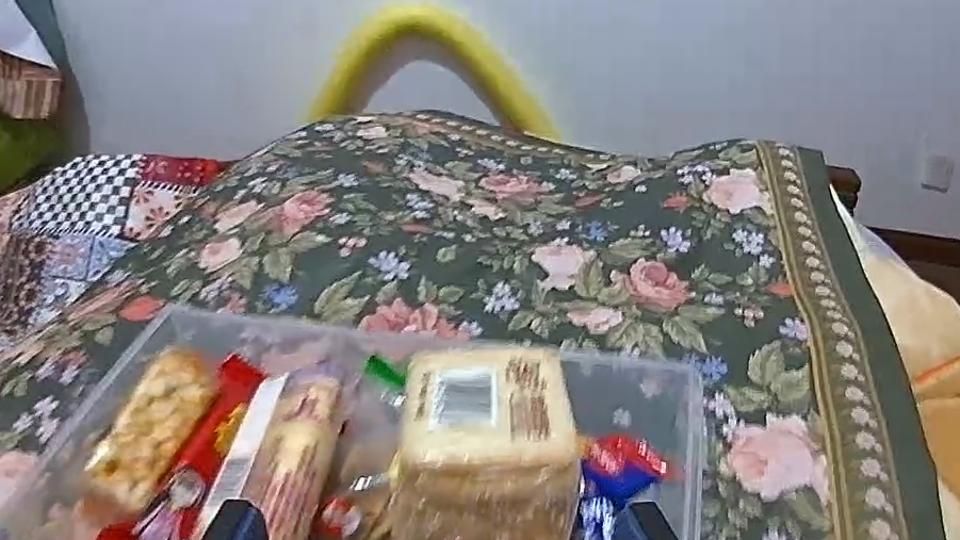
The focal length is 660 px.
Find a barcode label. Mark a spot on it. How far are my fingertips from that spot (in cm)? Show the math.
Where the fingertips would meet: pixel (440, 537), depth ≈ 12.9 cm
Barcode label: pixel (466, 399), depth ≈ 21.5 cm
Ahead = object depth - fingertip depth = 21.5 - 12.9 = 8.6 cm
Right of the fingertips ≈ 0.9 cm
Down from the fingertips ≈ -2.2 cm
Straight-line distance = √(ahead² + right² + down²) = √(8.6² + 0.9² + (-2.2)²) = 8.9 cm
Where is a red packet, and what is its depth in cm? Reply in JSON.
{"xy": [209, 438], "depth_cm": 26.0}
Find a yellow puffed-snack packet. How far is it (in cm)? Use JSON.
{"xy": [146, 426], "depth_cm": 24.7}
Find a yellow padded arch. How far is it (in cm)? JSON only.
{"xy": [420, 23], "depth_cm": 123.4}
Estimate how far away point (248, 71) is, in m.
1.363
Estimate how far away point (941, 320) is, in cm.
33.8
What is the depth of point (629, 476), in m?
0.231
